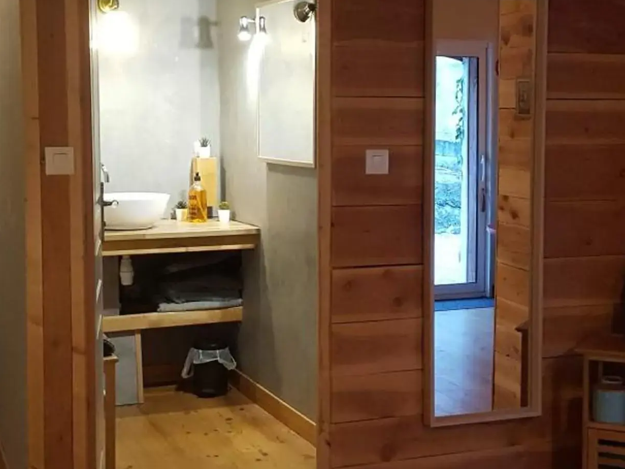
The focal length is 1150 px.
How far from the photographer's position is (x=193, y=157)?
5.95 meters

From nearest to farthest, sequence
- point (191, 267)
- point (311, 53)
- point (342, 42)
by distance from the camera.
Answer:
point (342, 42) → point (311, 53) → point (191, 267)

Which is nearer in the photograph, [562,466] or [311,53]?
[562,466]

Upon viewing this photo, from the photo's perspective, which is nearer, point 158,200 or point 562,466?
point 562,466

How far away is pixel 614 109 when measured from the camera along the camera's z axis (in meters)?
3.81

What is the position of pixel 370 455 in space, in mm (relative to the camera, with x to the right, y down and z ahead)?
(185, 701, 3643)

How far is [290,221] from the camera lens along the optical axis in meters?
5.06

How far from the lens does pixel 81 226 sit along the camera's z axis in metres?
3.19

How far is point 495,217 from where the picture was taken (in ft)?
12.6

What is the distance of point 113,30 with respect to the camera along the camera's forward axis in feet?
18.9

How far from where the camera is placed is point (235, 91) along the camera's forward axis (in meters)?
5.68

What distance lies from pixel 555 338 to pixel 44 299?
1683mm

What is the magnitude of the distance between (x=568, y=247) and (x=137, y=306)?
242 centimetres

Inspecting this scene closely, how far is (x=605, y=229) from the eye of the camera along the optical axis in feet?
12.6

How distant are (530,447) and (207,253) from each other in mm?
2340

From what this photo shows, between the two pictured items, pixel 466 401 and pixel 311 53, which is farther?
pixel 311 53

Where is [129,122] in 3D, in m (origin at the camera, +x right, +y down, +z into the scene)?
(-0.91, -0.56, 5.83)

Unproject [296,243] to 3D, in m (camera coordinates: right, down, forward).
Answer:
(-0.07, 0.04, 4.99)

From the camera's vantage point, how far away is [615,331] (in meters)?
3.88

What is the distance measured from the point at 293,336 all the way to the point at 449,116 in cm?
165

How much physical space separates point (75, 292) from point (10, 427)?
1272mm

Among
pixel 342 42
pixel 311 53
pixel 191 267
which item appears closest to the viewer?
pixel 342 42

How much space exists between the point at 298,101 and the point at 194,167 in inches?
43.9
